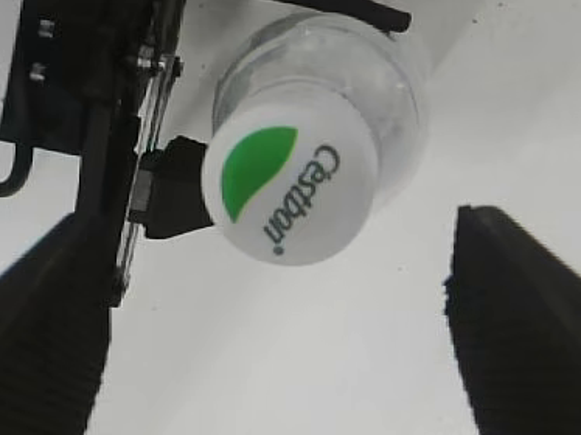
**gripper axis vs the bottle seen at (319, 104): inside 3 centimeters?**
yep

